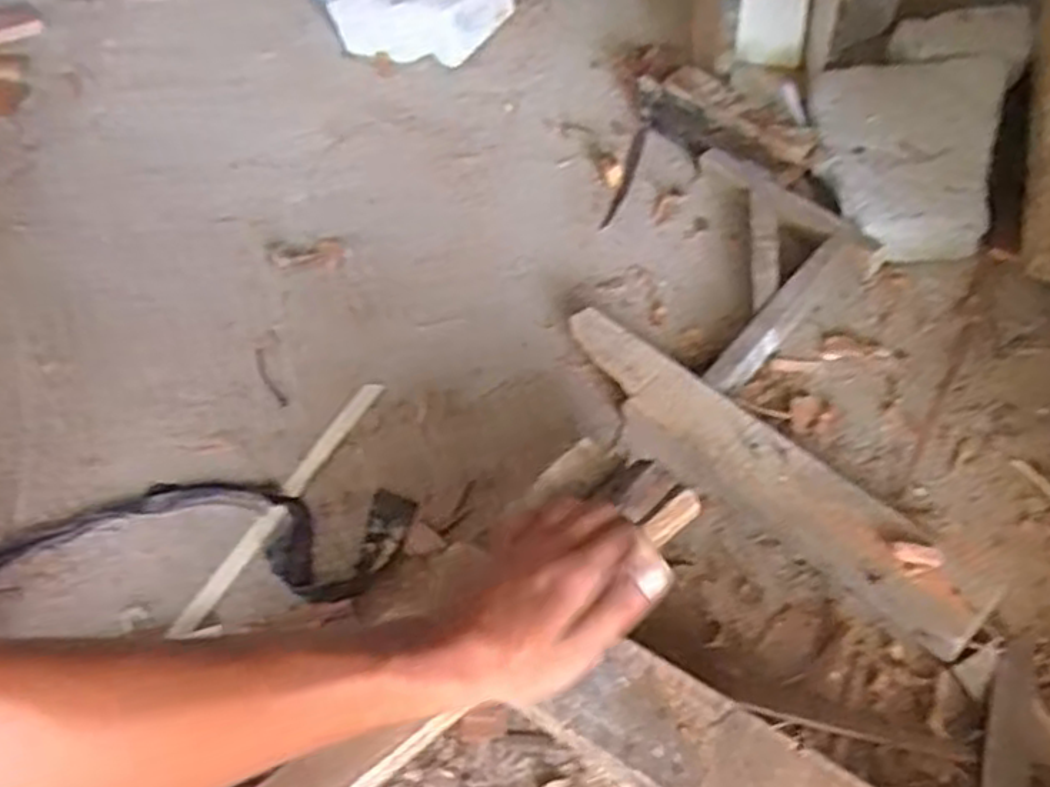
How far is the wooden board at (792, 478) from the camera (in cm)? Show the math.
Opposite edges: (572, 340), (982, 633)
True size: about 38.8 cm
Size in the image = sqrt((982 - 572)^2 + (633 - 340)^2) = 504 px
Focal length: about 920 px
Distance from the camera = focal length * true size / size in the image = 920 * 38.8 / 504 = 70.8 cm
